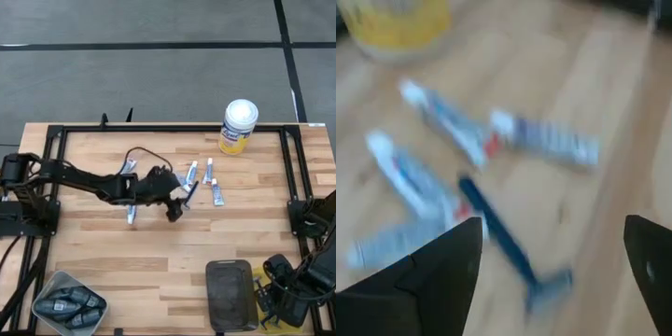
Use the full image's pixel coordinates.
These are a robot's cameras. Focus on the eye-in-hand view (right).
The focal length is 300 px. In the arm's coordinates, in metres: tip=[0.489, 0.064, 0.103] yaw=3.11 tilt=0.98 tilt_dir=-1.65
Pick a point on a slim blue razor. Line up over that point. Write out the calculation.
Slim blue razor: pixel (504, 237)
Going straight down, the gripper lands at: (532, 299)
Gap right in the image ≈ -0.020 m
Gap up in the image ≈ 0.041 m
Image right, in the arm's axes = (cos(yaw), sin(yaw)) = (cos(3.11), sin(3.11)) = (-1.000, 0.032)
Image up, in the arm's axes = (-sin(yaw), cos(yaw)) = (-0.032, -1.000)
Move = gap right × image right + gap up × image up = -0.020 × (-1.000, 0.032) + 0.041 × (-0.032, -1.000) = (0.019, -0.042) m
Goal = tip + move = (0.489, 0.064) + (0.019, -0.042) = (0.508, 0.022) m
Distance to move = √(0.019² + (-0.042)²) = 0.046 m
Already lined up (within 0.02 m)? 0.046 ≥ 0.02, so no
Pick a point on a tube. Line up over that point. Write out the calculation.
Tube: pixel (545, 140)
Going straight down, the gripper lands at: (532, 299)
Gap right in the image ≈ 0.010 m
Gap up in the image ≈ 0.124 m
Image right, in the arm's axes = (cos(yaw), sin(yaw)) = (cos(3.11), sin(3.11)) = (-1.000, 0.032)
Image up, in the arm's axes = (-sin(yaw), cos(yaw)) = (-0.032, -1.000)
Move = gap right × image right + gap up × image up = 0.010 × (-1.000, 0.032) + 0.124 × (-0.032, -1.000) = (-0.014, -0.124) m
Goal = tip + move = (0.489, 0.064) + (-0.014, -0.124) = (0.475, -0.060) m
Distance to move = √((-0.014)² + (-0.124)²) = 0.125 m
Already lined up (within 0.02 m)? 0.125 ≥ 0.02, so no
